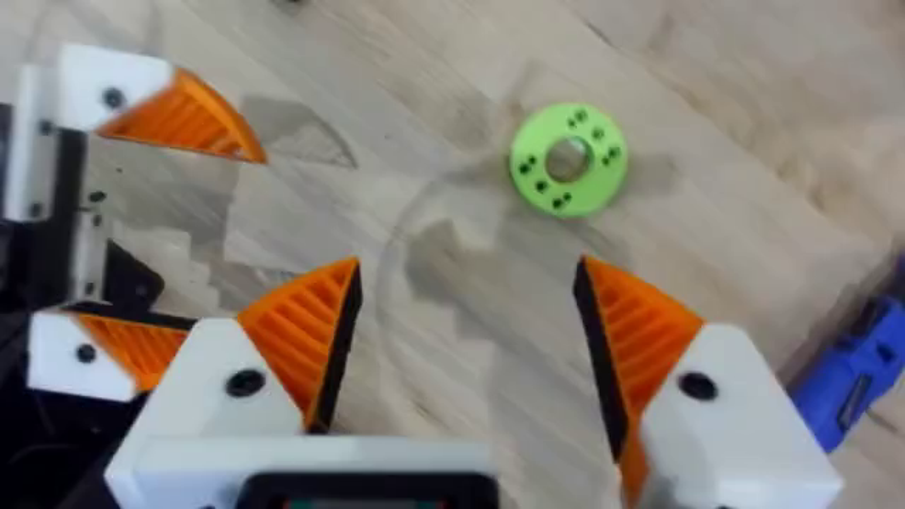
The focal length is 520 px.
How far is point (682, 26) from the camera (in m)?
0.399
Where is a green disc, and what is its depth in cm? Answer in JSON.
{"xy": [569, 160], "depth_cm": 41.4}
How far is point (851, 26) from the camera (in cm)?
39.5
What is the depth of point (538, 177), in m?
0.399
